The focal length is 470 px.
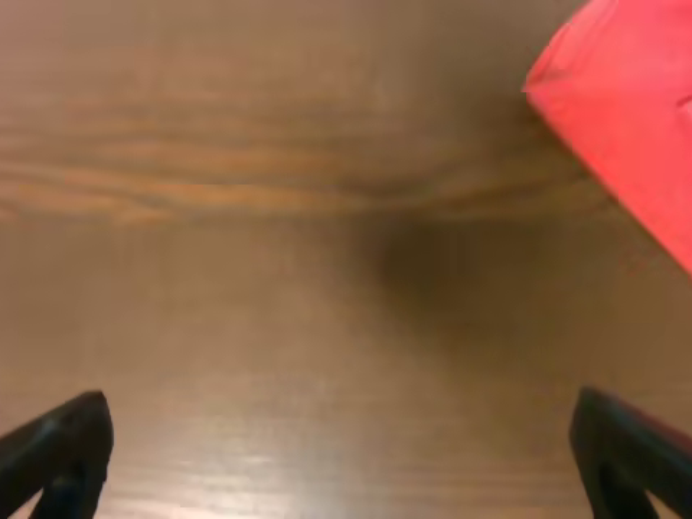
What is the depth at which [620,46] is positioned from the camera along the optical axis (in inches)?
11.57

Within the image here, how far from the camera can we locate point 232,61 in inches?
11.81

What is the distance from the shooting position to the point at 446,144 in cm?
28.0

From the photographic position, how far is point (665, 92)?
0.285m

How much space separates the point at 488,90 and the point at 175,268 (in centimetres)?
21.7

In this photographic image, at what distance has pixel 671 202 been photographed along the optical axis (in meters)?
0.267

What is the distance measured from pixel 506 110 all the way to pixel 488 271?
103 millimetres

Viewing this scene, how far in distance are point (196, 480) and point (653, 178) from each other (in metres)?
0.302

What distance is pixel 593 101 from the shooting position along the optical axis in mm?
284

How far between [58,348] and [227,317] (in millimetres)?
96

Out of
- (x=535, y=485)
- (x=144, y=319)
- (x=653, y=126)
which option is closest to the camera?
(x=535, y=485)

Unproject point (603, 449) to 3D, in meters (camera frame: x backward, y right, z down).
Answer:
(-0.085, 0.046, 0.034)

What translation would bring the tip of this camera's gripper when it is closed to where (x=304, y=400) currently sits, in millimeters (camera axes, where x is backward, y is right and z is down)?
(-151, -20, 39)

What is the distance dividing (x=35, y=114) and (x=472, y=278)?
29.2 cm

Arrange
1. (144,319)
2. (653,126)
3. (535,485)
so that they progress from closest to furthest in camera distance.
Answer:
(535,485)
(144,319)
(653,126)

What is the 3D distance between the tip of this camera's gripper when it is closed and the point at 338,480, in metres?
0.160

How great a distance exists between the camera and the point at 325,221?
27.1cm

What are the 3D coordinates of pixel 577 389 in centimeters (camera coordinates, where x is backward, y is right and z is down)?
(-24.3, 11.9, 6.7)

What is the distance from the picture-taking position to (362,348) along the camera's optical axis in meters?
0.251

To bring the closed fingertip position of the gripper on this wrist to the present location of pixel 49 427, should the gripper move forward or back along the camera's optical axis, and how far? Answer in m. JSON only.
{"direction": "back", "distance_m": 0.018}

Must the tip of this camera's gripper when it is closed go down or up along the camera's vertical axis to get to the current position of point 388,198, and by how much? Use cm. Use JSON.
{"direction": "up", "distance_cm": 7.0}

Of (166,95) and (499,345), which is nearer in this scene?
(499,345)

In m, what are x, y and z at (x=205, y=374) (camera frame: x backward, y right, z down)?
(-0.251, -0.076, 0.062)

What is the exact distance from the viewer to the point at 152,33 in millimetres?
308

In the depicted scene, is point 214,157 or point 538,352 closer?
point 538,352

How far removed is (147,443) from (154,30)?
0.259 m

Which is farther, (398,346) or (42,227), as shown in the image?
(42,227)
